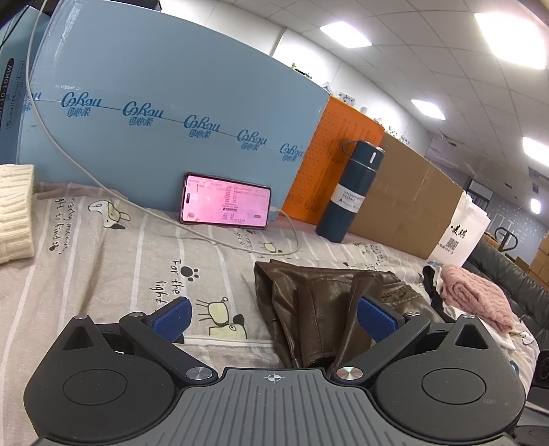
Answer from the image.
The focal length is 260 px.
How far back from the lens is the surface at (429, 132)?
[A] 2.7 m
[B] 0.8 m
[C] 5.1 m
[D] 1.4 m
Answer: C
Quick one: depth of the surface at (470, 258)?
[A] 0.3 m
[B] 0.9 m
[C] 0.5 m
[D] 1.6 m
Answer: D
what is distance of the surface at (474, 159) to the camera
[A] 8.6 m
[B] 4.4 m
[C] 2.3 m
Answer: B
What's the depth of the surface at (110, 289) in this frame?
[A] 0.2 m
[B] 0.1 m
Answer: A
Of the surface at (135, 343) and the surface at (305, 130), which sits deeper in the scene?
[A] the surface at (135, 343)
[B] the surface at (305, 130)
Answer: B
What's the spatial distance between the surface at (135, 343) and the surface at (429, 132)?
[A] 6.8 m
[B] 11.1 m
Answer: A
